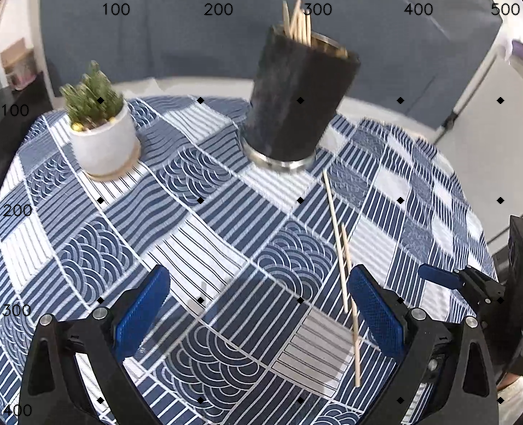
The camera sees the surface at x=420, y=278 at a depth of 25 centimetres.
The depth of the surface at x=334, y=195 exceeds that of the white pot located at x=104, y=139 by 12 centimetres.
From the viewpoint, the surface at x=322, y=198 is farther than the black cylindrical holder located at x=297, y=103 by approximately 7 centimetres.
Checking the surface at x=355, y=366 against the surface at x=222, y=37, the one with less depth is the surface at x=355, y=366.
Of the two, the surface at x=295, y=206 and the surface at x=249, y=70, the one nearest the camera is the surface at x=295, y=206.
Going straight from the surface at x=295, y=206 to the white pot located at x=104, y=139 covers 22 centimetres.
